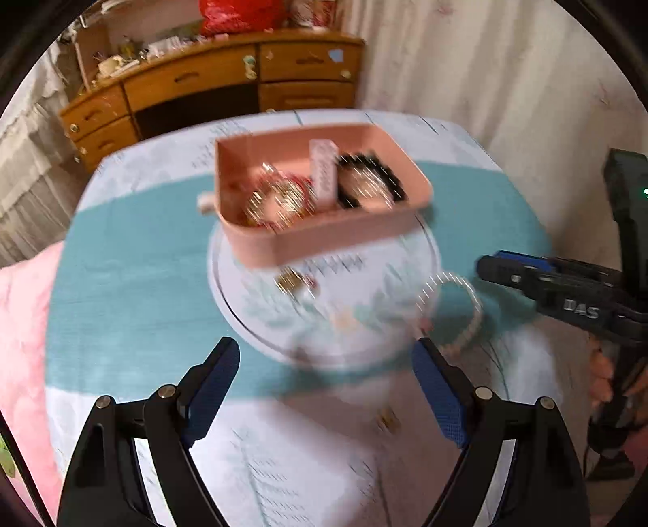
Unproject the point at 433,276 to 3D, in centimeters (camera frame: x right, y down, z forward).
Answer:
(9.8, 0.2, 20.4)

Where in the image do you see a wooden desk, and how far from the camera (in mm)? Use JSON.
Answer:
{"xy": [227, 81], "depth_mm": 599}

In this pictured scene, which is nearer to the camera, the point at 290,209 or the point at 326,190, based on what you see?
the point at 326,190

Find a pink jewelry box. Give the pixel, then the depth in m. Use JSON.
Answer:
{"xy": [324, 227], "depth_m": 0.170}

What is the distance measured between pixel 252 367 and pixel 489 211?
31.3 centimetres

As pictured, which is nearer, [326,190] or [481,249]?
[326,190]

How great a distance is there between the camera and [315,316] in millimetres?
180

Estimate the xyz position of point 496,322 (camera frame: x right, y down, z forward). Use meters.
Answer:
(0.161, 0.044, 0.187)

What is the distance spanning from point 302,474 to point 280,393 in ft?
0.199

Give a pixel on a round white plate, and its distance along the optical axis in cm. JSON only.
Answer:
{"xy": [251, 320], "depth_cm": 17.4}

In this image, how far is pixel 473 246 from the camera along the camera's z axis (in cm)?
22.5

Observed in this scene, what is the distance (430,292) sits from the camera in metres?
0.196

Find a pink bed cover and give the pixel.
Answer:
(24, 324)

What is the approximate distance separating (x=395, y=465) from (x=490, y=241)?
241mm

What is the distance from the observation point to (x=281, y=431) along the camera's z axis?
0.139 m

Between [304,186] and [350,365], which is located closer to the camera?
[350,365]

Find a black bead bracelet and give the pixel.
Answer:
(369, 183)

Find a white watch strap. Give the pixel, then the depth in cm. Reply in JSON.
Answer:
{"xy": [322, 170], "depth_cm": 17.9}

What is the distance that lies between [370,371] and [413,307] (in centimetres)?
6.3

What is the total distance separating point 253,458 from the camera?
128 millimetres

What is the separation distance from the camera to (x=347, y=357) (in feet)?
0.550

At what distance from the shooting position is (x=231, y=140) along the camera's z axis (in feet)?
0.673

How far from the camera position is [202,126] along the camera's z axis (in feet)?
0.970
